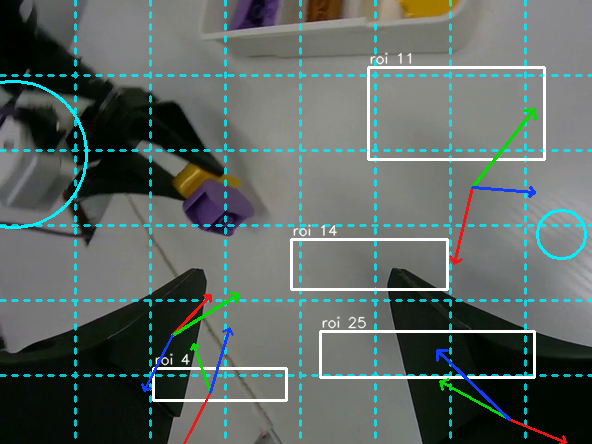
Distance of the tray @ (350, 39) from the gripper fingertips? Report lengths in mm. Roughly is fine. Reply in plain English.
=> Looks like 243 millimeters.
